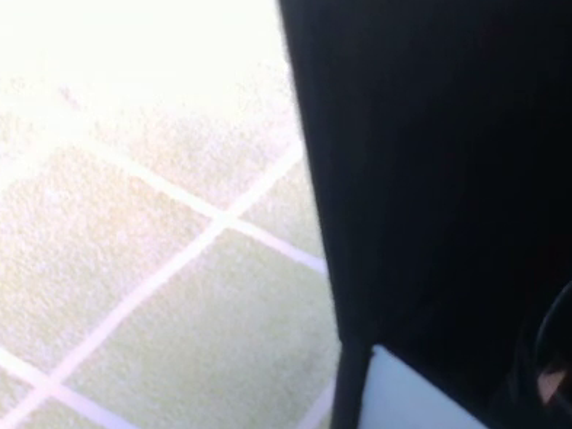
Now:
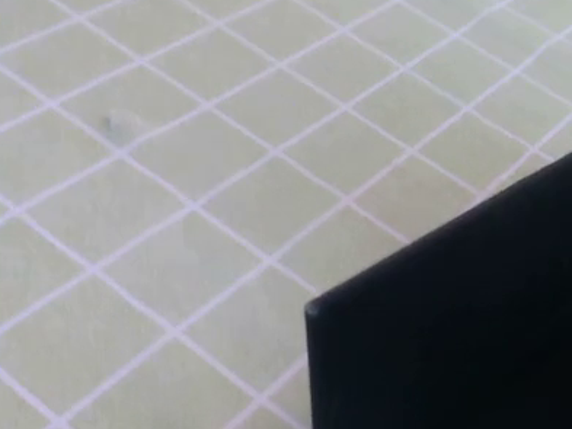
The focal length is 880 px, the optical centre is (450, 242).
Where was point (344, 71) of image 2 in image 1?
out of view
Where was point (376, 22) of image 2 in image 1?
out of view
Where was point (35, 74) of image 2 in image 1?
out of view
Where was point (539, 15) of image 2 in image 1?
out of view
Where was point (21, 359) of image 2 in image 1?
out of view
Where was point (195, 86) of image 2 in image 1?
out of view
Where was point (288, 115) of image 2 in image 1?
out of view
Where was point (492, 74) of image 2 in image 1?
out of view
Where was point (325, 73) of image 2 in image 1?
out of view
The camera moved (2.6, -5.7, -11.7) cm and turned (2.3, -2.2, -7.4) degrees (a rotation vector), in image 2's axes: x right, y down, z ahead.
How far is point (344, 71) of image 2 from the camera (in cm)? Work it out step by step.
Same point in image 1: out of view, so can't triangulate
Estimated depth ≈ 42.9 cm
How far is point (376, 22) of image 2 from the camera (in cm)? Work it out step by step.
Same point in image 1: out of view, so can't triangulate
Estimated depth ≈ 46.2 cm
